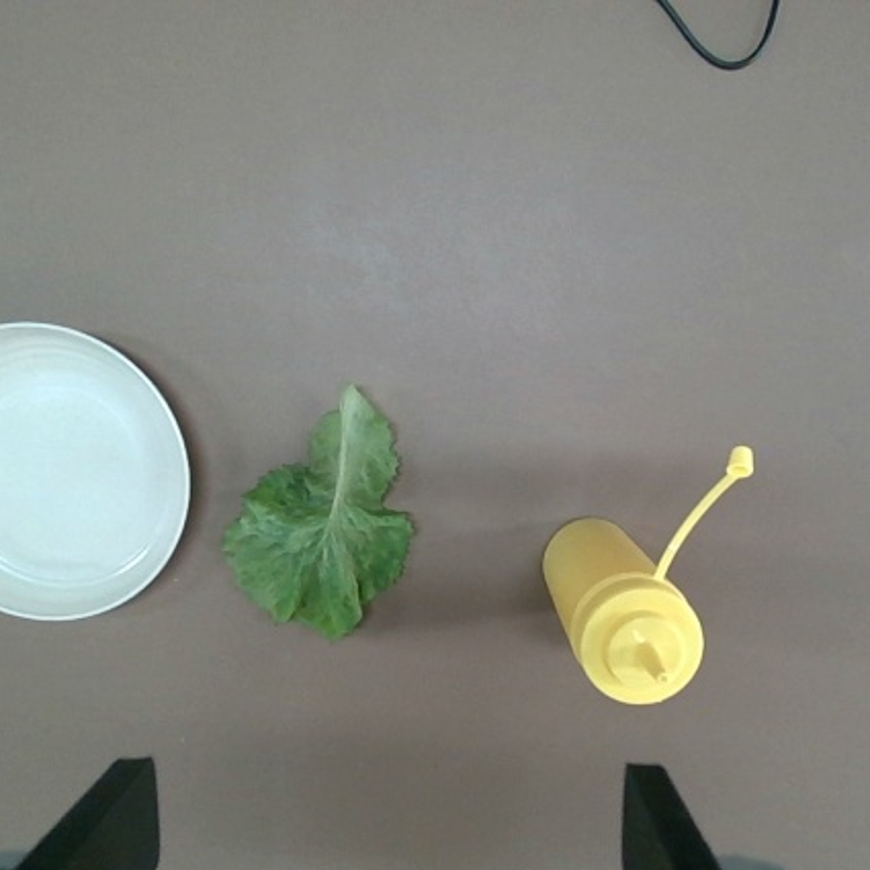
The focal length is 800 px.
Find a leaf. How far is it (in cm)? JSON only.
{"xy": [312, 547], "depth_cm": 53.4}
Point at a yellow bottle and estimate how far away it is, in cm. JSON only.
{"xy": [631, 623], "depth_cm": 38.4}
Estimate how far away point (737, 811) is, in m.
0.585
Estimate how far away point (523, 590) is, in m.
0.556
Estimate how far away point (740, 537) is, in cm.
54.8
